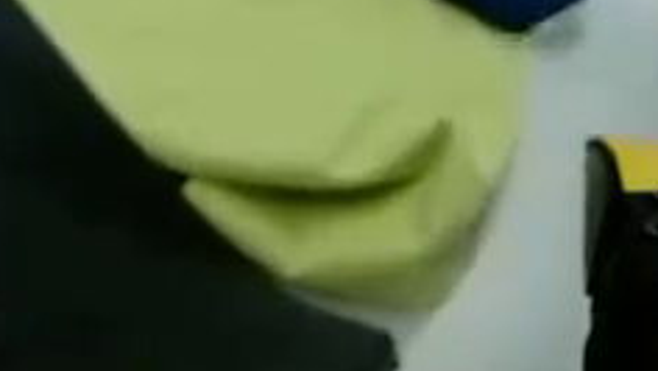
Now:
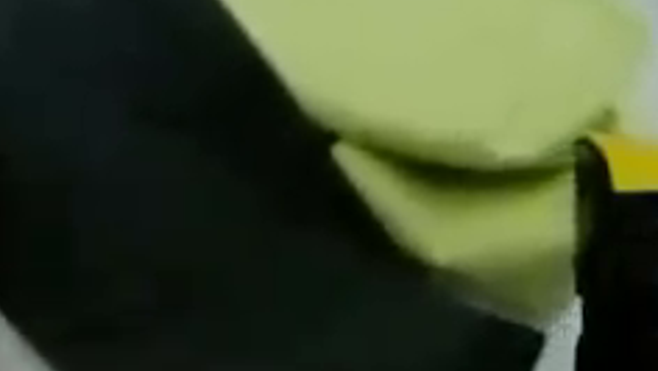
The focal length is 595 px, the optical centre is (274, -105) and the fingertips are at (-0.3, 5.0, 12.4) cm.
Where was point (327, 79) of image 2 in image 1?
[170, 125]
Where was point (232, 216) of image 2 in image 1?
[97, 250]
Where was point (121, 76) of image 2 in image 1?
out of view
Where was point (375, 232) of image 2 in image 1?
[231, 255]
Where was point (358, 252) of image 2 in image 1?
[221, 272]
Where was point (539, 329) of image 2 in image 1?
[386, 329]
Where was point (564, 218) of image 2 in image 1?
[407, 228]
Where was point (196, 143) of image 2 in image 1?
[61, 193]
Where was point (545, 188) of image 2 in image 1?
[391, 200]
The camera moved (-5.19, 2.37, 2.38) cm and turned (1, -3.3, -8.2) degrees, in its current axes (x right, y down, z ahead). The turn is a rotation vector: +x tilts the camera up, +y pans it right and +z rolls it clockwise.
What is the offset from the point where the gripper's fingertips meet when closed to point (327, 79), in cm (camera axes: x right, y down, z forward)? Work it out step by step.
In image 1: (170, 125)
Lens distortion: too large to triangulate
Depth: about 18.1 cm
Right of the camera: about 1.7 cm
Down from the camera: about 5.8 cm
Offset = (right, down, depth) - fingertips = (1.7, 5.8, 18.1) - (-0.3, 5.0, 12.4) = (2.0, 0.8, 5.7) cm
Between the fingers? no
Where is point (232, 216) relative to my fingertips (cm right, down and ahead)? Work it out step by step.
In image 1: (97, 250)
Lens distortion: too large to triangulate
Depth: about 13.2 cm
Right of the camera: about -1.0 cm
Down from the camera: about 8.0 cm
Offset = (right, down, depth) - fingertips = (-1.0, 8.0, 13.2) - (-0.3, 5.0, 12.4) = (-0.7, 3.0, 0.8) cm
Between the fingers? no
